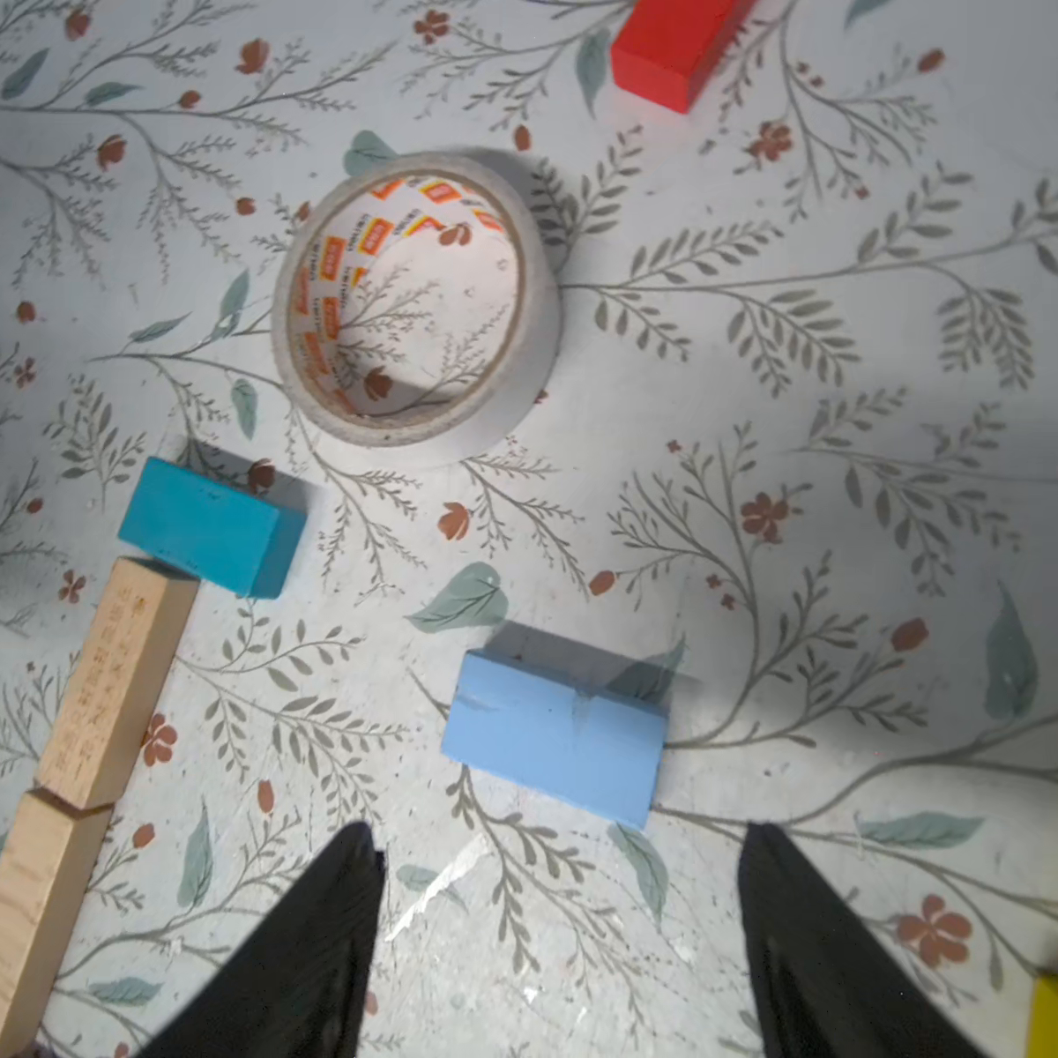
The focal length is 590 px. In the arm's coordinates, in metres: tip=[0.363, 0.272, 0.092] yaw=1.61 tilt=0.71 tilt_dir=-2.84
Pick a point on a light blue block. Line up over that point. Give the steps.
Light blue block: at (555, 737)
Where the gripper would land: (622, 780)
Offset right in the image ≈ -0.019 m
Offset up in the image ≈ 0.010 m
Image right, in the arm's axes = (cos(yaw), sin(yaw)) = (cos(1.61), sin(1.61)) = (-0.039, 0.999)
Image up, in the arm's axes = (-sin(yaw), cos(yaw)) = (-0.999, -0.039)
Move = offset right × image right + offset up × image up = -0.019 × (-0.039, 0.999) + 0.010 × (-0.999, -0.039) = (-0.009, -0.019) m
Goal = tip + move = (0.363, 0.272) + (-0.009, -0.019) = (0.354, 0.253) m
Distance to move = √((-0.009)² + (-0.019)²) = 0.021 m
Lined up to begin with (within 0.02 m)? 0.021 ≥ 0.02, so no
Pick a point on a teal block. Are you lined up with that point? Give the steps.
Teal block: at (212, 527)
Where the gripper would land: (622, 780)
Offset right in the image ≈ -0.138 m
Offset up in the image ≈ 0.069 m
Image right, in the arm's axes = (cos(yaw), sin(yaw)) = (cos(1.61), sin(1.61)) = (-0.039, 0.999)
Image up, in the arm's axes = (-sin(yaw), cos(yaw)) = (-0.999, -0.039)
Move = offset right × image right + offset up × image up = -0.138 × (-0.039, 0.999) + 0.069 × (-0.999, -0.039) = (-0.064, -0.141) m
Goal = tip + move = (0.363, 0.272) + (-0.064, -0.141) = (0.299, 0.131) m
Distance to move = √((-0.064)² + (-0.141)²) = 0.155 m
Lined up (within 0.02 m)? 0.155 ≥ 0.02, so no
